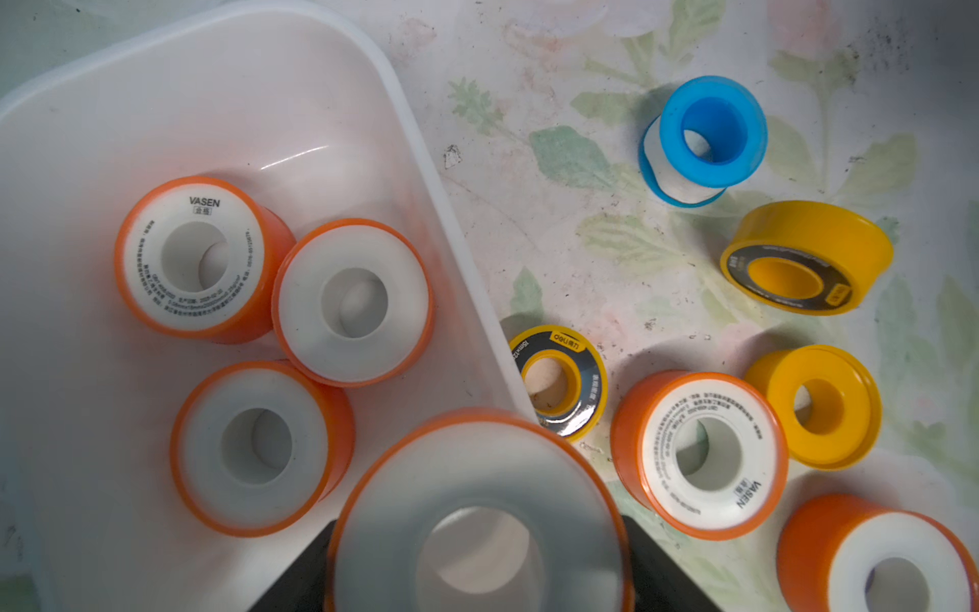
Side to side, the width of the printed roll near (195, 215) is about 0.07 meters.
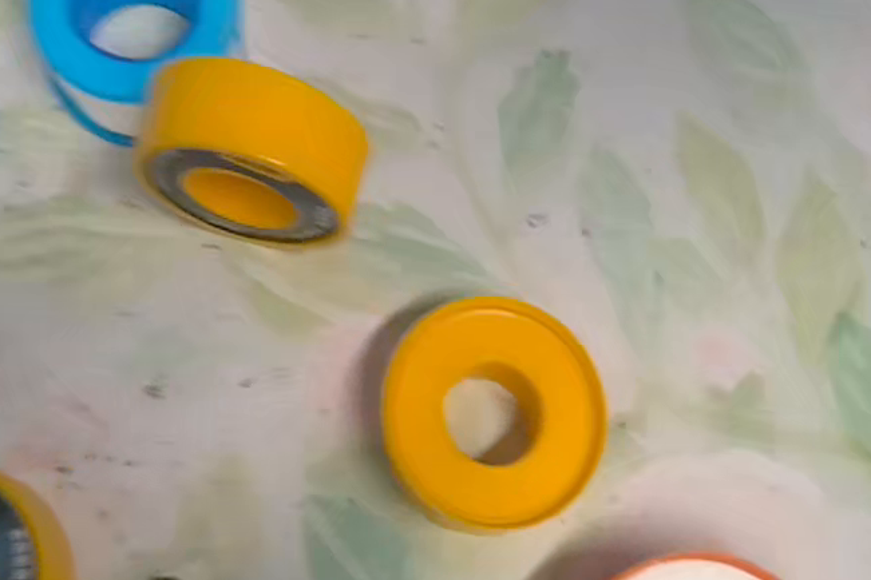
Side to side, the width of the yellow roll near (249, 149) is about 0.05 meters.
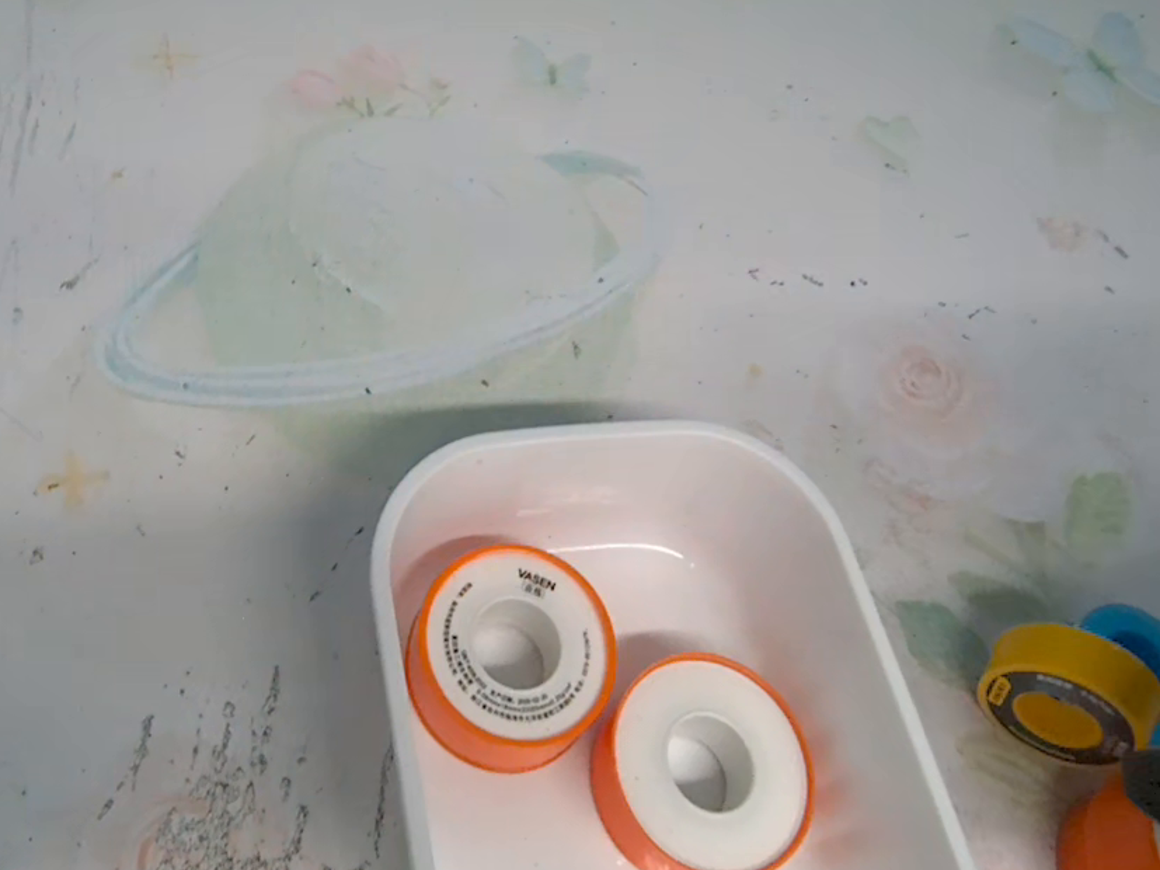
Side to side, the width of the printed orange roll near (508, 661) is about 0.07 meters.
